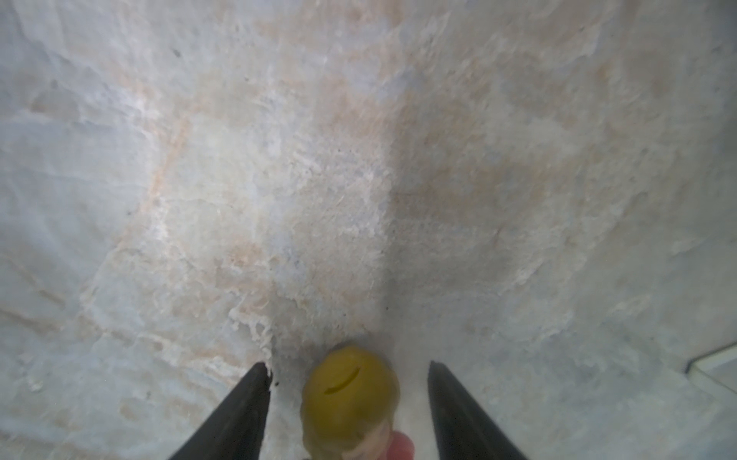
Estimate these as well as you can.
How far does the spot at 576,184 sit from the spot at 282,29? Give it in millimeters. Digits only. 121
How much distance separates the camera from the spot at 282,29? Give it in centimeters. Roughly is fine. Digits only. 7
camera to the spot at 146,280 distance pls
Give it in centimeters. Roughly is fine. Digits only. 8
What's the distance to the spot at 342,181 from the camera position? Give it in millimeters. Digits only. 87
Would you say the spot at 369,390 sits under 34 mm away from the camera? no
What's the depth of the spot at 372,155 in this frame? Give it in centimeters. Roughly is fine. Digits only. 9
